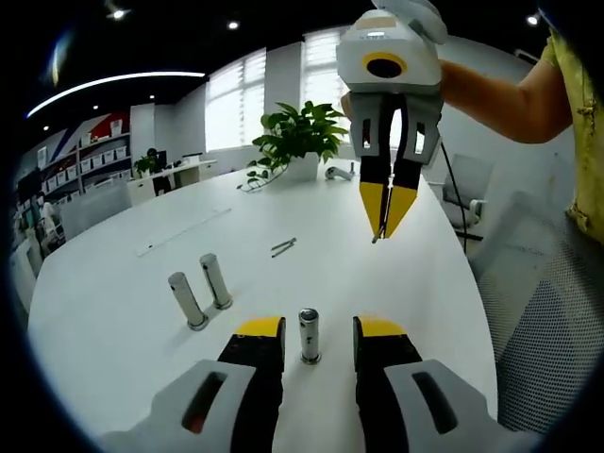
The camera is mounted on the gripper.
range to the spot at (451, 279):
23.5 cm
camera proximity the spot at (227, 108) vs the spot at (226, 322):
the spot at (226, 322)
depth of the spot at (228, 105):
285.9 cm
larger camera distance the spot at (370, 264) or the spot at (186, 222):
the spot at (186, 222)
